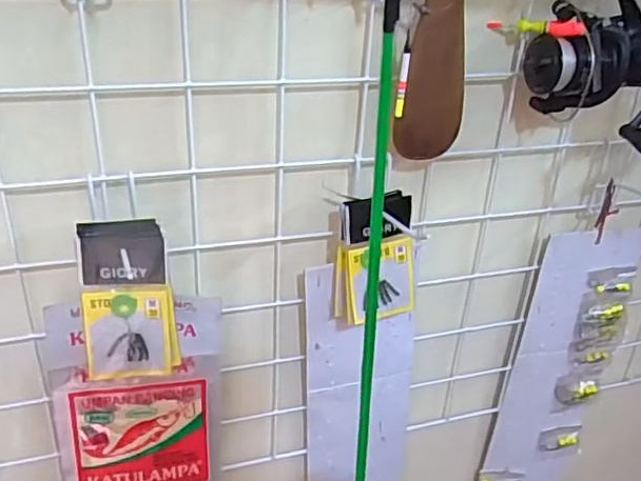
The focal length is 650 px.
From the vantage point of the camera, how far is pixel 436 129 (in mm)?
462

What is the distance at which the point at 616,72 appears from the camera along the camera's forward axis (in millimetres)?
436

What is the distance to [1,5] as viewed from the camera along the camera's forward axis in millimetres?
367

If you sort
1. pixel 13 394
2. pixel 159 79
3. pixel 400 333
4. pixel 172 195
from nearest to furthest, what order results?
pixel 159 79
pixel 172 195
pixel 13 394
pixel 400 333

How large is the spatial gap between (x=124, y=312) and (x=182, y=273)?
0.251 feet

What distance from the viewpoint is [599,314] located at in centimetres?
59.5

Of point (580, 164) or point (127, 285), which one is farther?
point (580, 164)

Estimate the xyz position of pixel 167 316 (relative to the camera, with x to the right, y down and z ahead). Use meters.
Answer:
(-0.097, 0.048, 0.419)

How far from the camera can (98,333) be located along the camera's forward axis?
0.42 metres

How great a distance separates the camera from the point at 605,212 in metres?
0.54

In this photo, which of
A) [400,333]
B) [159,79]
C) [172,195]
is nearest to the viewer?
[159,79]

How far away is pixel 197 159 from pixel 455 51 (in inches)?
7.39

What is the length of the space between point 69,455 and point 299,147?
29.5 cm

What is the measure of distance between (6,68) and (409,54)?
0.802ft

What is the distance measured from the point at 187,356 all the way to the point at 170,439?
0.259ft

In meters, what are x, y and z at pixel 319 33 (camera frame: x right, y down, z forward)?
(0.000, -0.136, 0.423)

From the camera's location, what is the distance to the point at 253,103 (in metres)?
0.43

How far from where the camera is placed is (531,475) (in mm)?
706

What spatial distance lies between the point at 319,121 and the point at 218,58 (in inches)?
3.30

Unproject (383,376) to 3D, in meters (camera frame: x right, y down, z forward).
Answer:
(0.056, 0.121, 0.579)

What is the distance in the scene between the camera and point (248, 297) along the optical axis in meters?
0.50

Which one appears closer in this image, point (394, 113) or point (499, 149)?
point (394, 113)

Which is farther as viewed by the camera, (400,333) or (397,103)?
(400,333)
